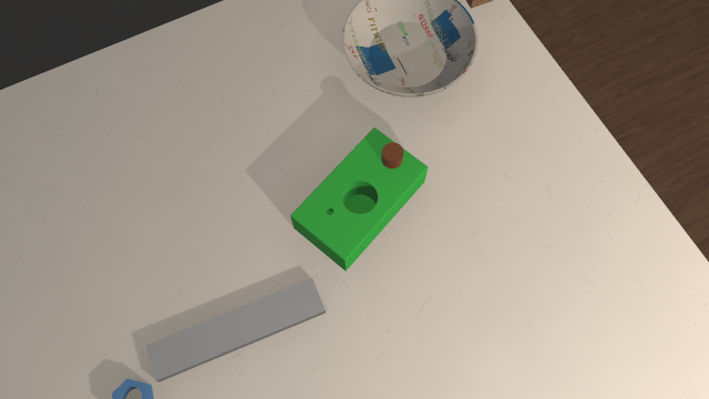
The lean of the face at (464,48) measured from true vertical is 43°.
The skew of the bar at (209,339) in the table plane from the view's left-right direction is 23°.
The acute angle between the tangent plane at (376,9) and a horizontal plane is 46°.
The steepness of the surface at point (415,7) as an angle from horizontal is 42°.
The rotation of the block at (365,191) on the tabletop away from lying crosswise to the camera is 50°.
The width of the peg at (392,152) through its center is 18 mm.
